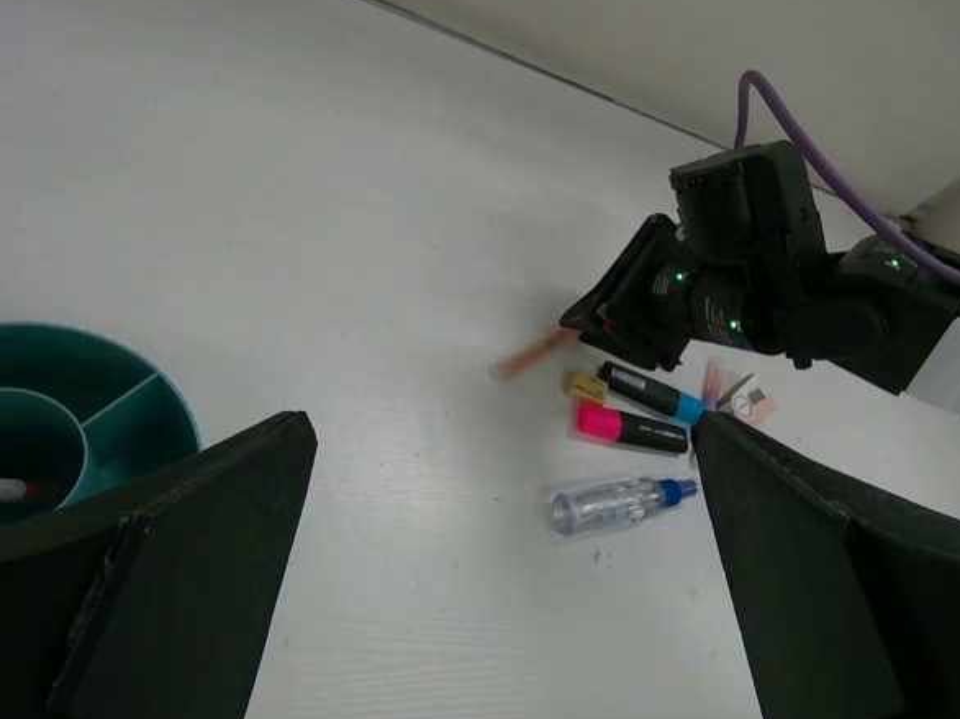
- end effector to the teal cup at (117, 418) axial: 8.9 centimeters
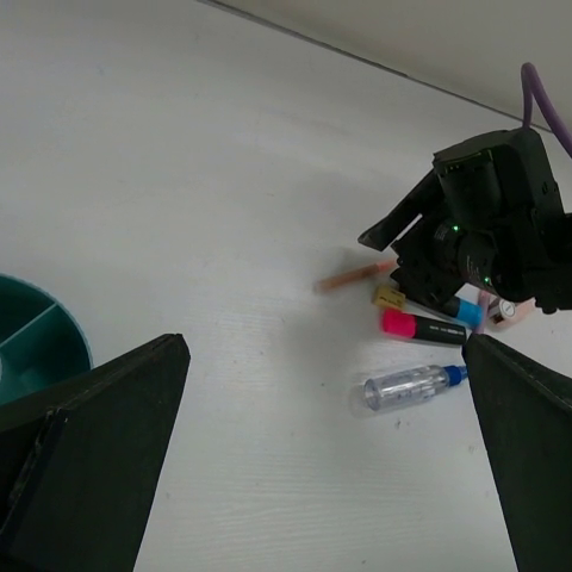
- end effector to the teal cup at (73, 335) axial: 9.1 centimeters
